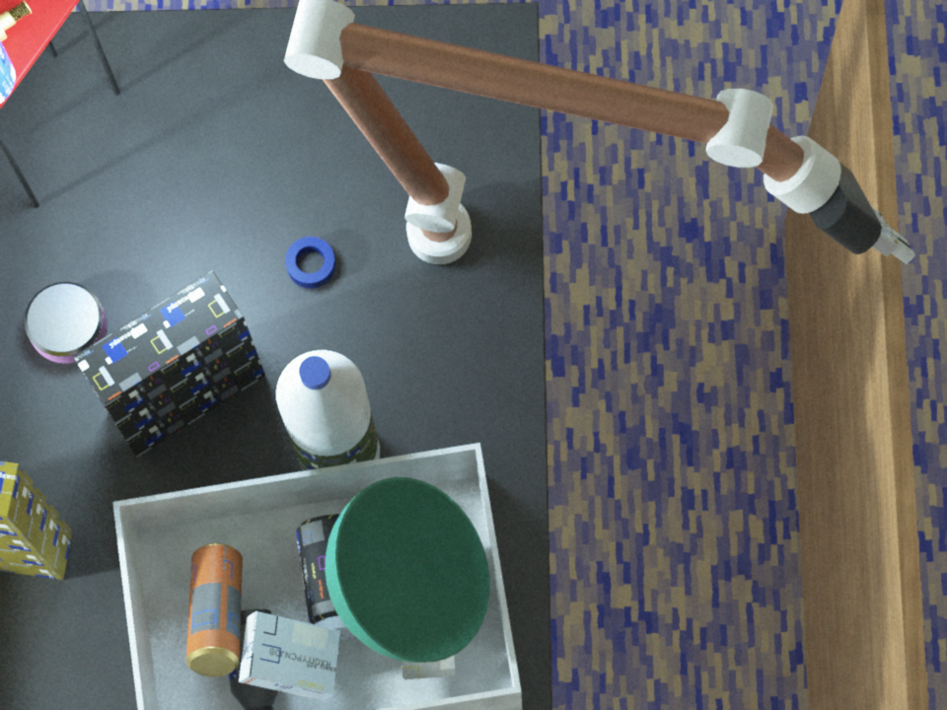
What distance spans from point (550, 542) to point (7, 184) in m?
1.015

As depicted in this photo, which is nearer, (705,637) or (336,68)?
(336,68)

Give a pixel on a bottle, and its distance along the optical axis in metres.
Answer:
(327,411), 2.472 metres

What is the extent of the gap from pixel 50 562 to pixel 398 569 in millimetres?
362

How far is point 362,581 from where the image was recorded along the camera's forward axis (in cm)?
256.1

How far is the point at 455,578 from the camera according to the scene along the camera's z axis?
259.4cm

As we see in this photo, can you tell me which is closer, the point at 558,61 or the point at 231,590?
the point at 231,590

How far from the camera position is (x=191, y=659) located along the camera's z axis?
2.555m

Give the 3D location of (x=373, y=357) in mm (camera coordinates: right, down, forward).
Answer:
(-109, 3, 2760)

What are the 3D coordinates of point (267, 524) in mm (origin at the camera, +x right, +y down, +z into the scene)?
(-219, 180, 2706)

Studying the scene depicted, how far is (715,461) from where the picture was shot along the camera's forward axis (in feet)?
11.545

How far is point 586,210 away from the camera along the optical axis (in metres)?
3.631

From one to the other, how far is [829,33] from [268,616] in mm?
1532

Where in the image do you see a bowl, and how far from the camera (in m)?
(407,571), 2.598 m

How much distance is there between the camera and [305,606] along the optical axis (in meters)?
2.679

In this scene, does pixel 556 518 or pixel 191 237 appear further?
pixel 556 518

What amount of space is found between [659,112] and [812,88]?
1358 millimetres

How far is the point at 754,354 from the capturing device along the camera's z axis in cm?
356.2

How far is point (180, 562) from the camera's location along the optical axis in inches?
106.16
